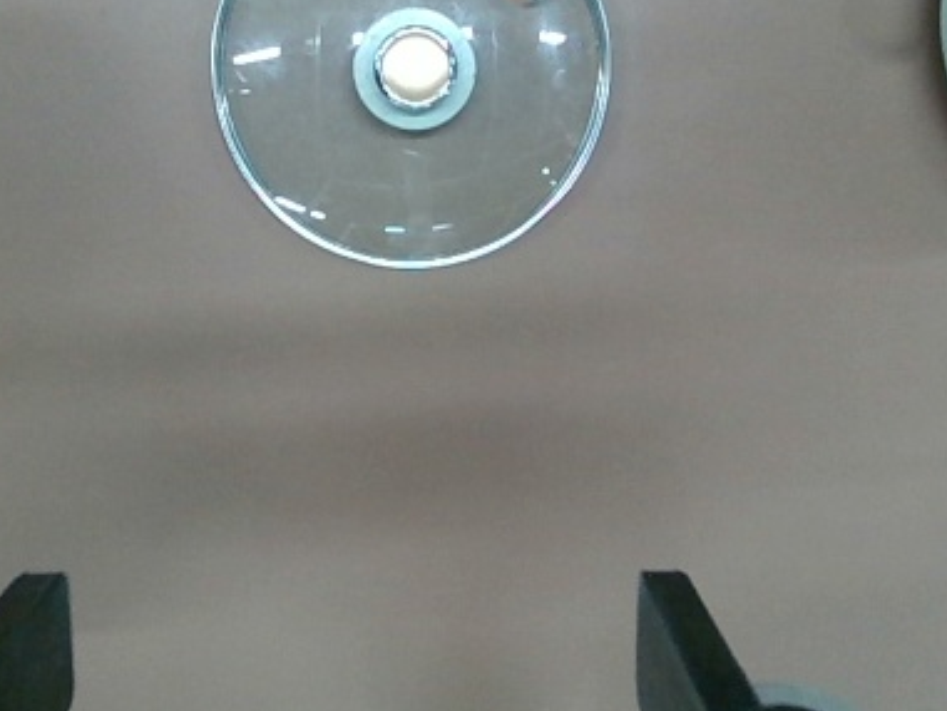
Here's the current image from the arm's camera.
sideways alignment to the lid @ (411,68)	Right 0.6 cm.
end effector to the lid @ (411,68) axial	38.4 cm.
gripper-frame up/down to the lid @ (411,68)	Up 11.9 cm.
